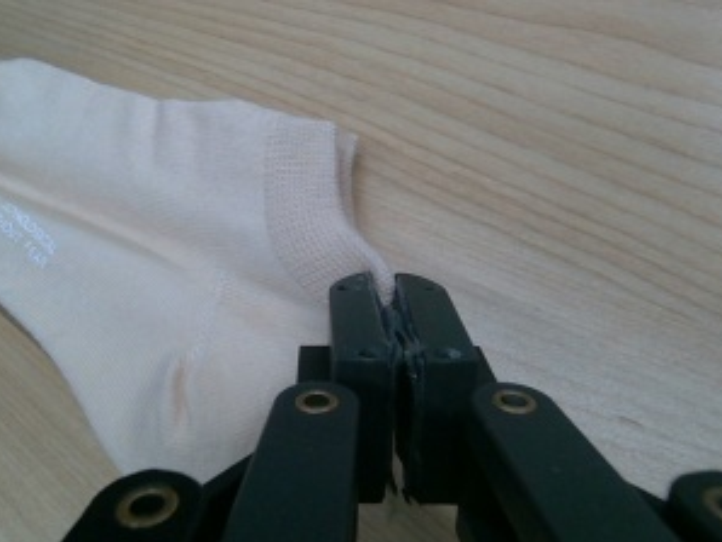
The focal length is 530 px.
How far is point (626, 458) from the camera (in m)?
0.098
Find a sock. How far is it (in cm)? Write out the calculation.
Position in the image: (139, 214)
Edges: (27, 329), (261, 107)
Span in pixels = sqrt((261 - 27)^2 + (329 - 107)^2) = 323 px
Real span ≈ 8.2 cm
Distance from the camera = focal length * real span / span in pixels = 530 * 8.2 / 323 = 13.5 cm
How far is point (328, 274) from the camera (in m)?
0.108
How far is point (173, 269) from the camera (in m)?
0.129
